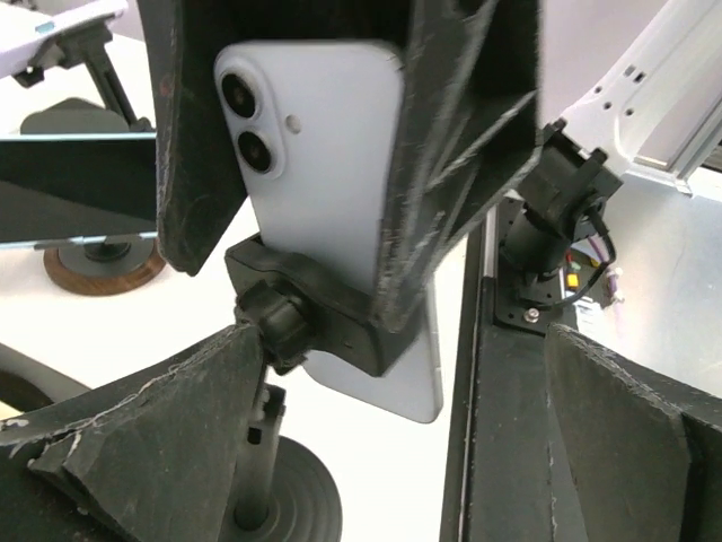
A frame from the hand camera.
Q: By how much should the gripper move forward to bring its tips level with the phone at pixel (55, 191)?
A: Along the gripper's pointing direction, the phone at pixel (55, 191) lies ahead of the fingertips by 17.7 cm.
Q: How much left-right adjustment before the fingers are lined up with the phone at pixel (55, 191)?
A: The left/right gap between the gripper fingers and the phone at pixel (55, 191) measures 24.3 cm left.
